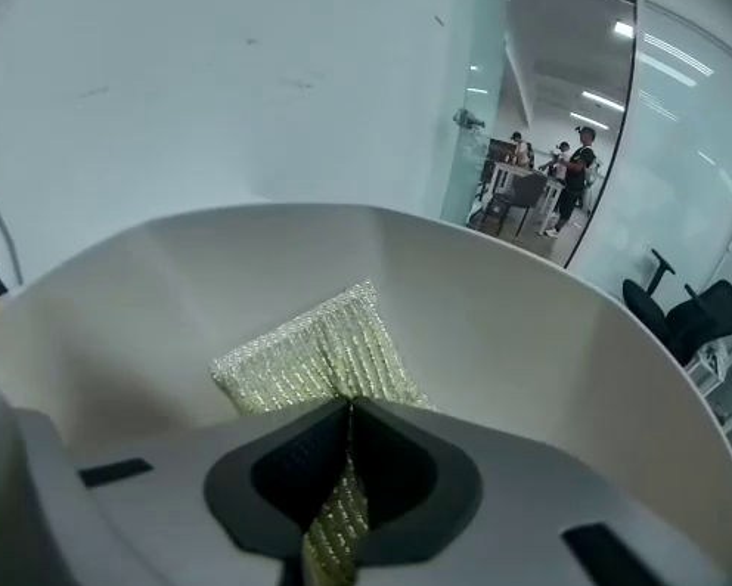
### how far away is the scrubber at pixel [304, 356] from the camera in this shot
Maybe 12 cm.

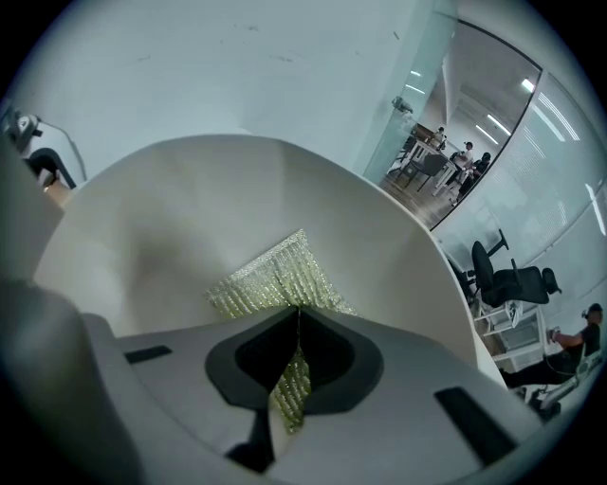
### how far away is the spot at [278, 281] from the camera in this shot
Maybe 12 cm.

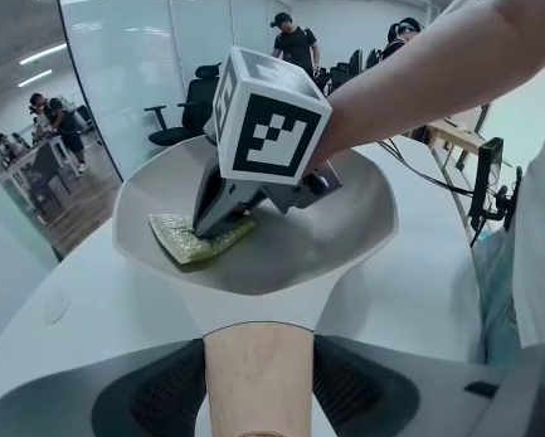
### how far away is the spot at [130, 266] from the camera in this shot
Maybe 22 cm.

